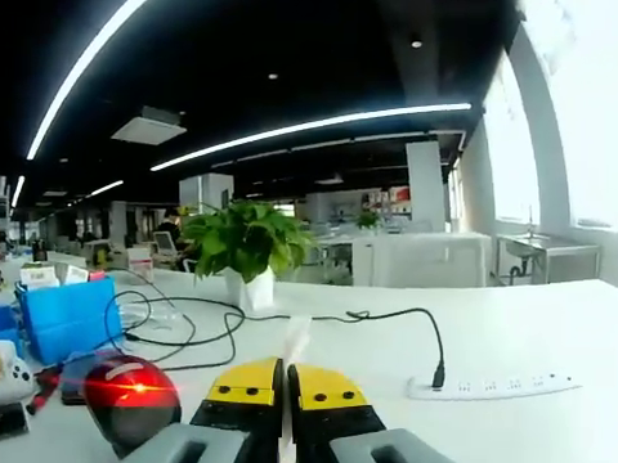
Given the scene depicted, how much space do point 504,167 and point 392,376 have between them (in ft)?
11.632

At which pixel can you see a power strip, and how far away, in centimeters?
(491, 386), 27.7 centimeters

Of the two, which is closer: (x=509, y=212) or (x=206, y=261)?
(x=206, y=261)

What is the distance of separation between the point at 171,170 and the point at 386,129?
4.152 metres

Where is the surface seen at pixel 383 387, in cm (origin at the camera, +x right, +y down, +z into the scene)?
(10.9, 22.5, 33.7)

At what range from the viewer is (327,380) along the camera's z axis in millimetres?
91

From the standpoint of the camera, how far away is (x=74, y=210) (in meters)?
4.342

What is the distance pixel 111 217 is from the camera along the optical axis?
437.6cm

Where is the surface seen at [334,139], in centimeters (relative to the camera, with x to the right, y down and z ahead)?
(46.4, -166.3, 473.7)

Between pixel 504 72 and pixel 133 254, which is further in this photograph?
pixel 504 72

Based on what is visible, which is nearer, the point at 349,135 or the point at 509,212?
the point at 509,212

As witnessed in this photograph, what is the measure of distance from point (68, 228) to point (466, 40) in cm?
758.2

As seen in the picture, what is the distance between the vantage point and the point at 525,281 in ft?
5.642

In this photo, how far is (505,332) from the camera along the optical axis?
423mm

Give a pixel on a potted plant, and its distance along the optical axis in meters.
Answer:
[243, 246], 0.669 meters

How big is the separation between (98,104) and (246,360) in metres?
3.920

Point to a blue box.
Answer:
(66, 318)

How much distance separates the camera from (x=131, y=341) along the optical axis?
473 millimetres

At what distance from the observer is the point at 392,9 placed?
1759 mm

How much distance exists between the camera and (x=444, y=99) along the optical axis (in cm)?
332.2
